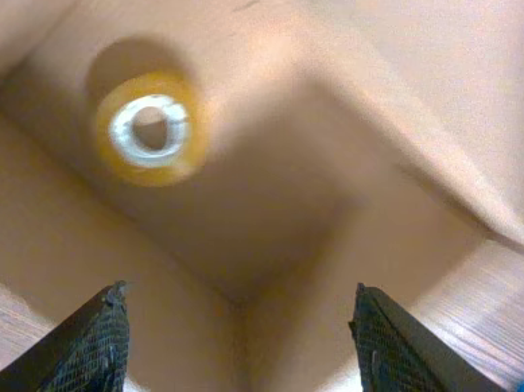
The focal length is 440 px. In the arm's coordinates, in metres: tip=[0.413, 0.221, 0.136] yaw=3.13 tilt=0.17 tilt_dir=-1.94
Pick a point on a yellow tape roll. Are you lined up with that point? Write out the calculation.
Yellow tape roll: pixel (147, 167)
Where the gripper would land: (229, 142)
Gap right in the image ≈ -0.041 m
Gap up in the image ≈ -0.009 m
Image right, in the arm's axes = (cos(yaw), sin(yaw)) = (cos(3.13), sin(3.13)) = (-1.000, 0.012)
Image up, in the arm's axes = (-sin(yaw), cos(yaw)) = (-0.012, -1.000)
Move = gap right · image right + gap up · image up = -0.041 · (-1.000, 0.012) + (-0.009) · (-0.012, -1.000) = (0.041, 0.009) m
Target = tip + move = (0.413, 0.221) + (0.041, 0.009) = (0.454, 0.230) m
Distance to move = √(0.041² + 0.009²) = 0.042 m
Lined up (within 0.02 m)? 0.042 ≥ 0.02, so no
